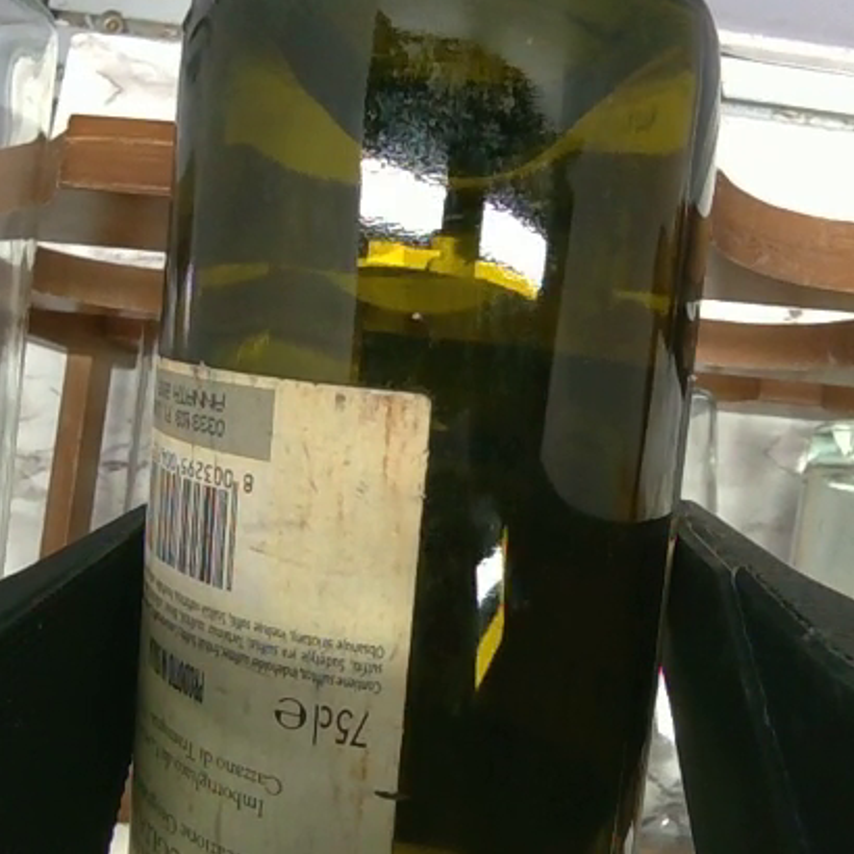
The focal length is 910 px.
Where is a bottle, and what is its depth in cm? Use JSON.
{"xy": [448, 98], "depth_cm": 9.2}
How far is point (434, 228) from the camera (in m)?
0.094
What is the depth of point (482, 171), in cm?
9.3
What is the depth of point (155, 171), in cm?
16.8
